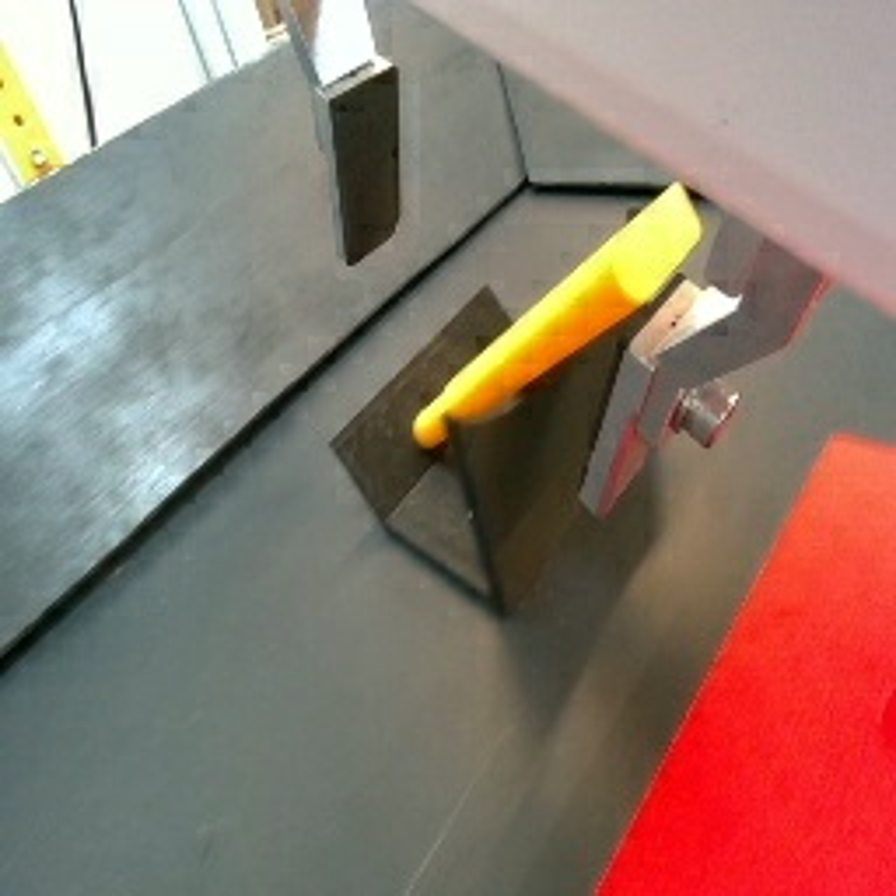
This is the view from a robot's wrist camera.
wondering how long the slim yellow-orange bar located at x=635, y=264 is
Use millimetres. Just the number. 150
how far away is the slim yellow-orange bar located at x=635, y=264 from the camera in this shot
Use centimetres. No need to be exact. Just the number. 15
